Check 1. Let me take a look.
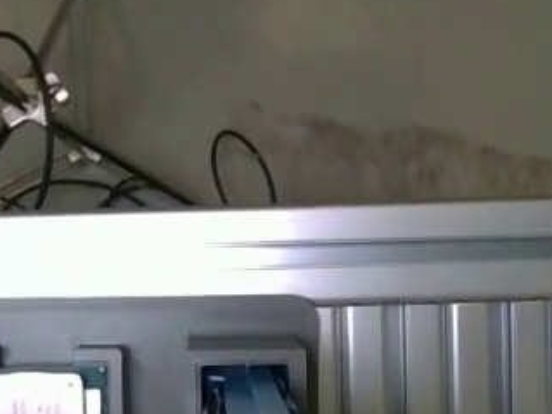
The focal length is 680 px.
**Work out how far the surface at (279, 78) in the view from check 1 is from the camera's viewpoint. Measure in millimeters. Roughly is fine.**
1132 mm.

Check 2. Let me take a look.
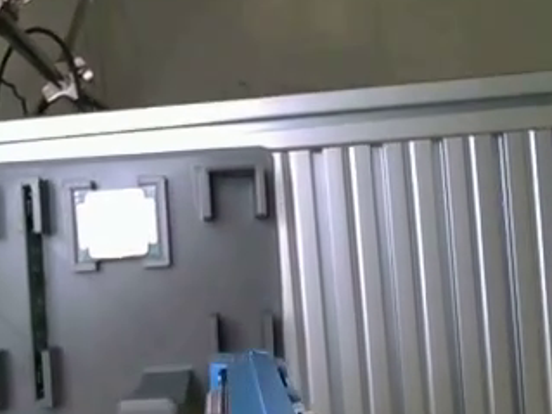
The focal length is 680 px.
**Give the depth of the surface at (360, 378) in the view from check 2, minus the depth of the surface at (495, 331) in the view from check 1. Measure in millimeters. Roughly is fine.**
188 mm.

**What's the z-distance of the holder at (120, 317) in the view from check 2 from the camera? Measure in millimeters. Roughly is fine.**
435 mm.

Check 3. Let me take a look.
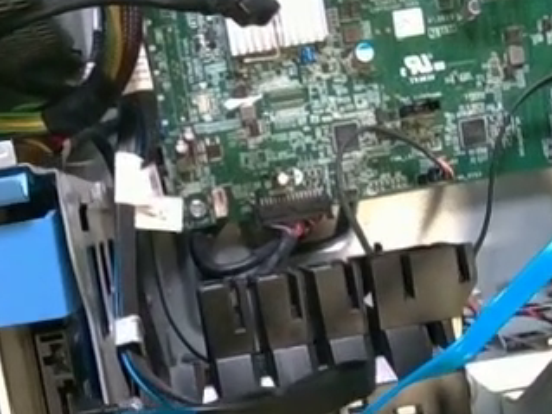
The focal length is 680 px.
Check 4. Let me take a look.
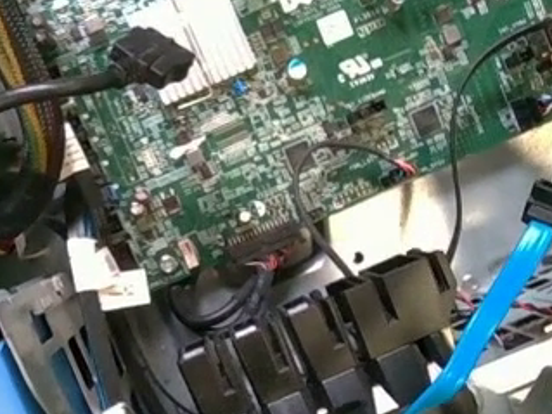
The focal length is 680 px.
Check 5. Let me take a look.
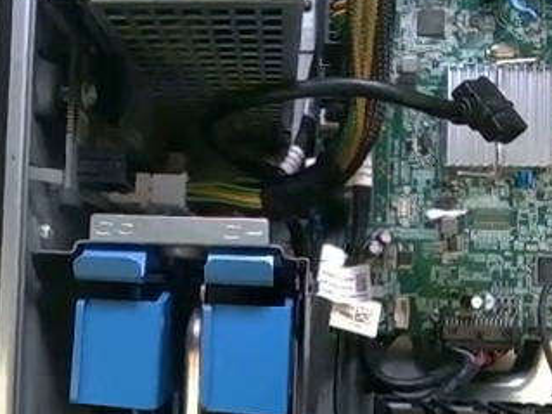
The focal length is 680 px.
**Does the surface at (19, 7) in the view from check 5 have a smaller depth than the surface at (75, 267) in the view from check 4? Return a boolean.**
True

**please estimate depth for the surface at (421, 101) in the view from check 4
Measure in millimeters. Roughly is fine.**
317 mm.

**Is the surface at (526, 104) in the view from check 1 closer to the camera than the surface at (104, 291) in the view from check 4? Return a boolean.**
False

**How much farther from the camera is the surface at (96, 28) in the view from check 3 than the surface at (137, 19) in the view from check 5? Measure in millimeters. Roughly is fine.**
140 mm.

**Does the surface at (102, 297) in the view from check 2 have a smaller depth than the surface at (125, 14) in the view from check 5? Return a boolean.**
False

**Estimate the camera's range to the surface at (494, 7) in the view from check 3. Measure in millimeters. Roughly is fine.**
330 mm.

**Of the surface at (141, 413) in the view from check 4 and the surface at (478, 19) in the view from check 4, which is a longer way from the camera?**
The surface at (478, 19) in the view from check 4.

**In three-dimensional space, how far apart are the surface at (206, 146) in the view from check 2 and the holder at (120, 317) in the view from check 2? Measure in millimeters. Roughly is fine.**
126 mm.

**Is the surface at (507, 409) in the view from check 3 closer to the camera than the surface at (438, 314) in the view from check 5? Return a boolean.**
True

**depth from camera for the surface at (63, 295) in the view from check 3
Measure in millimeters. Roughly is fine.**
172 mm.

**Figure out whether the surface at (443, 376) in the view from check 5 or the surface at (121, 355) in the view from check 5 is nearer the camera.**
The surface at (121, 355) in the view from check 5.

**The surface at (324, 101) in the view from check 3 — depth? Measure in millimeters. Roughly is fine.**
320 mm.

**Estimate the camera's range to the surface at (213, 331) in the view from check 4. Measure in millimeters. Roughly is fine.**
293 mm.

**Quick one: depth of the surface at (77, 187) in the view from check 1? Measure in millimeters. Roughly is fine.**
1047 mm.

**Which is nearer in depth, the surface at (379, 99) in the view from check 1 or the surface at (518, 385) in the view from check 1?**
The surface at (518, 385) in the view from check 1.

